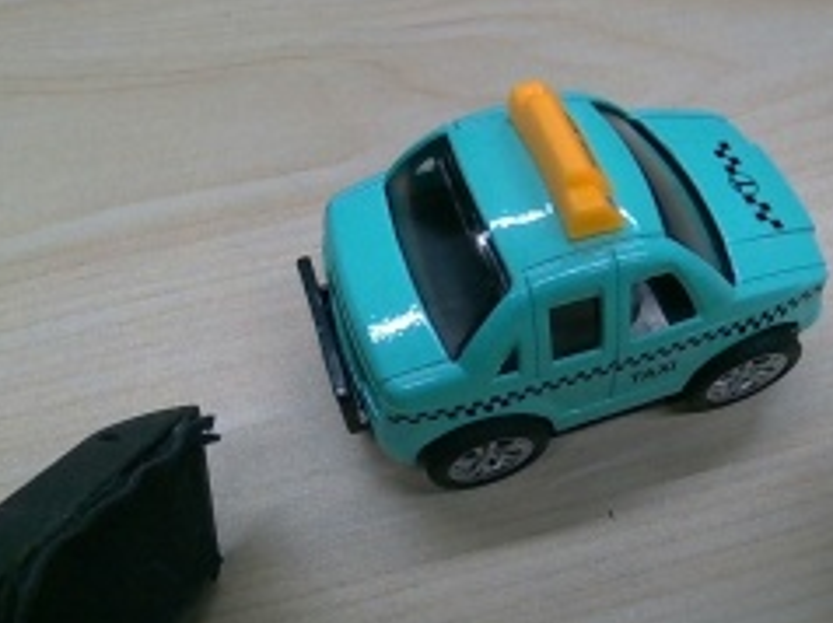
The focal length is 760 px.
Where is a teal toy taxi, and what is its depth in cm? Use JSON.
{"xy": [575, 267], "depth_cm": 8.2}
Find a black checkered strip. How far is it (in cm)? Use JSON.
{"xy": [733, 330], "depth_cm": 9.5}
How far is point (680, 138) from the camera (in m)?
0.102
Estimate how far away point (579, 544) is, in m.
0.101
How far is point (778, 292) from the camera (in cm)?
9.3
